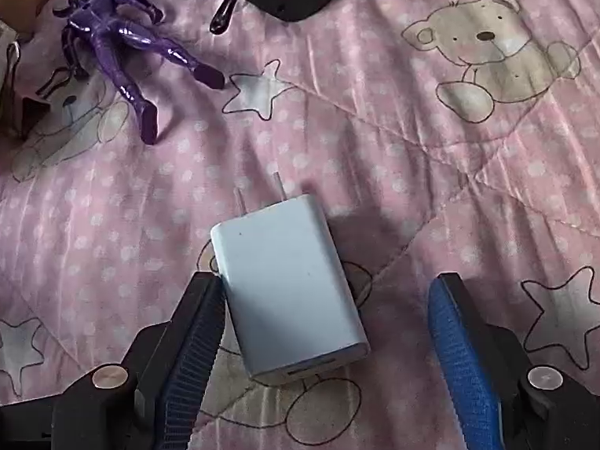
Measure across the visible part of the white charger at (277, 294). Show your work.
Real span ≈ 3.0 cm
Endpoints: (228, 310), (345, 274)
Span in the image = sqrt((345 - 228)^2 + (310 - 274)^2) = 122 px
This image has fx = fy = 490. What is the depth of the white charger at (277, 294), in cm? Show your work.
Distance = focal length * real span / span in the image = 490 * 3.0 / 122 = 12.0 cm
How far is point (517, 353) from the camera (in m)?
0.09
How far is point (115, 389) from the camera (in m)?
0.07
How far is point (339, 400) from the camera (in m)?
0.11
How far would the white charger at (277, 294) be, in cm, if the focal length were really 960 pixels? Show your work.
Distance = focal length * real span / span in the image = 960 * 3.0 / 122 = 23.6 cm
